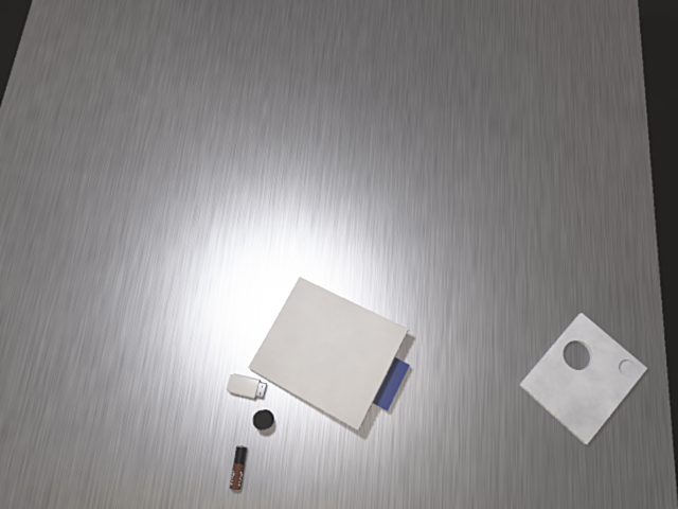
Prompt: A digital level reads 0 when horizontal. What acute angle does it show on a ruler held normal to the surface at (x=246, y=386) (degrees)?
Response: around 90°

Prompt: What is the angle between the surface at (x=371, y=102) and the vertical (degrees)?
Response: around 90°

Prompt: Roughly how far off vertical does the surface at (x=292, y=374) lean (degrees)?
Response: around 82°

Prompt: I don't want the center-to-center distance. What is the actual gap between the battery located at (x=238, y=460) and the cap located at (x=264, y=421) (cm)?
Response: around 2.8 centimetres

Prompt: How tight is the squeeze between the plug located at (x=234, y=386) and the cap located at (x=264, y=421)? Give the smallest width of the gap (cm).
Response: around 1.4 centimetres

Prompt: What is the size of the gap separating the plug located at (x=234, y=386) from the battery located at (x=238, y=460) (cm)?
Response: around 5.9 centimetres

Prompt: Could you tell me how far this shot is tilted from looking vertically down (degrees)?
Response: around 16°

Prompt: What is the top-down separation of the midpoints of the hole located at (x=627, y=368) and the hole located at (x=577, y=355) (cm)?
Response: around 6.5 centimetres

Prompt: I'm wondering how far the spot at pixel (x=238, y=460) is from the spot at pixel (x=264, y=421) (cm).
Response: around 5.8 centimetres

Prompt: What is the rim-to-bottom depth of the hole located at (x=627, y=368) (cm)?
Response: around 0.6 centimetres

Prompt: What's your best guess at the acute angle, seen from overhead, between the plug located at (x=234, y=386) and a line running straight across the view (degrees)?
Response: around 13°

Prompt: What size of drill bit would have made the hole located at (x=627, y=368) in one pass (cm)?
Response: around 2.3 centimetres

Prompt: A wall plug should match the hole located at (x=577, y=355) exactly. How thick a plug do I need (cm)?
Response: around 3.9 centimetres

